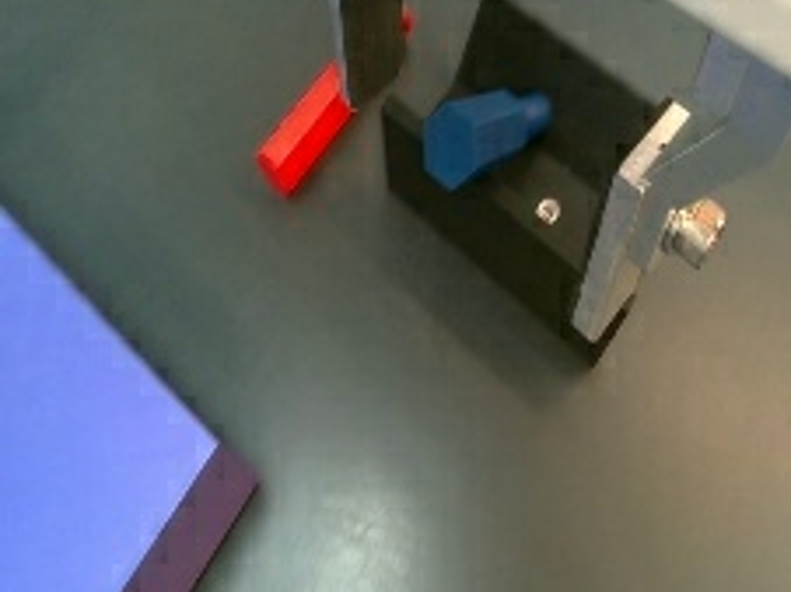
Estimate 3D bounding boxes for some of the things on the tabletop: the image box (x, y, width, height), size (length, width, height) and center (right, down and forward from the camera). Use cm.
- red plastic peg: [256, 63, 98, 133], [5.3, 2.0, 2.0], [-4.3, -5.9, 27.7] cm

